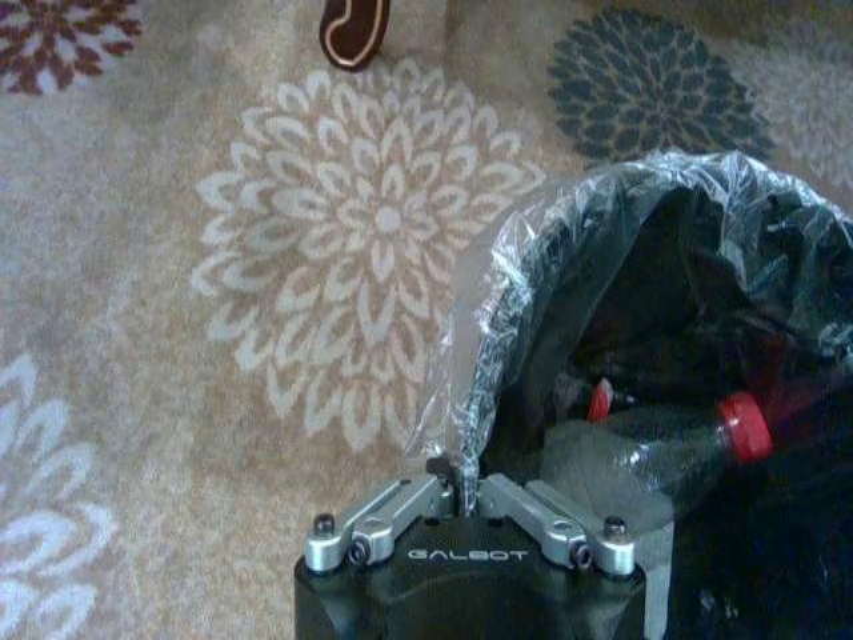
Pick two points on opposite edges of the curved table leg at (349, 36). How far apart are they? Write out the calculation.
Physical size ≈ 8.7 cm
Opposite edges: (320, 36), (383, 36)
Size in the image = 383 - 320 = 63 px
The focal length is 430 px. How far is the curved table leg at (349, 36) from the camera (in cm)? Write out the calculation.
Distance from the camera = focal length * physical size / size in the image = 430 * 8.7 / 63 = 59.4 cm
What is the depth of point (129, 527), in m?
0.39
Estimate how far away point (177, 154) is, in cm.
53.0
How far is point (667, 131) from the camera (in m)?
0.67
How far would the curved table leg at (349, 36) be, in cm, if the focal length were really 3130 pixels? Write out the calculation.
Distance from the camera = focal length * physical size / size in the image = 3130 * 8.7 / 63 = 432.2 cm
